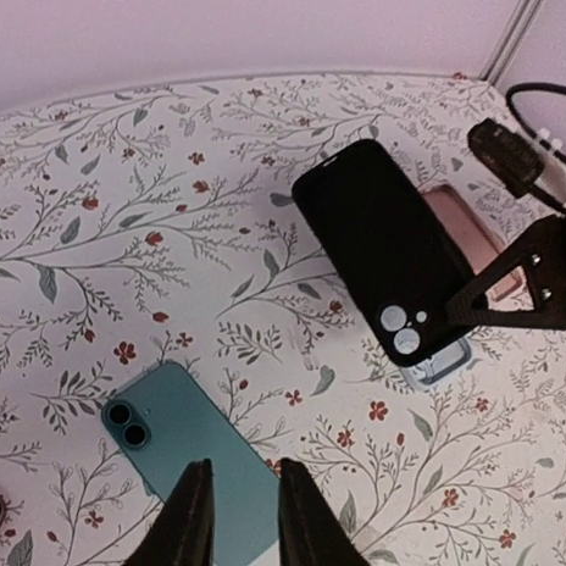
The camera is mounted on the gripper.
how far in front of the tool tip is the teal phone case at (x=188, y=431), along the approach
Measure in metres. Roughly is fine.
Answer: Close to 0.13m.
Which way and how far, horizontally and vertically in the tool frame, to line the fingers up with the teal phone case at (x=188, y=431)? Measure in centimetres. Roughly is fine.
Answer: It's 4cm to the left and 13cm down in the gripper's frame.
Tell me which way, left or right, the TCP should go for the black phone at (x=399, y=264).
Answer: The answer is right.
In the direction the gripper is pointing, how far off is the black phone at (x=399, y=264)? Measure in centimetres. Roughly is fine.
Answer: Roughly 17cm.
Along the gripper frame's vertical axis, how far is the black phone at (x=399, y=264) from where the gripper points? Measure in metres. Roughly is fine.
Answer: The TCP, moving up or down in the end effector's frame to center on the black phone at (x=399, y=264), needs to go 0.02m down.
